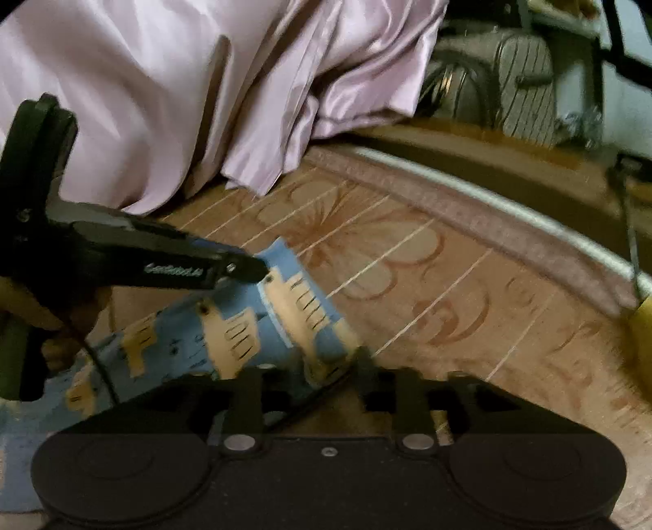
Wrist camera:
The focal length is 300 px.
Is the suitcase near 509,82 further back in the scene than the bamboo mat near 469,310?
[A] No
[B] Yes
B
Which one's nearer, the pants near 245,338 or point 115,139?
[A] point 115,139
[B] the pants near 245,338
B
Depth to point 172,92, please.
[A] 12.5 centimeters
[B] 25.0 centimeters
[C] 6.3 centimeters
B
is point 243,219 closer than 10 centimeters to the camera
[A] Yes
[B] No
B
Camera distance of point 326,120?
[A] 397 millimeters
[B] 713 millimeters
A
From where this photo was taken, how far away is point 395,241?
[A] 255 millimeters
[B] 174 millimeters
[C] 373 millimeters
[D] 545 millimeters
A
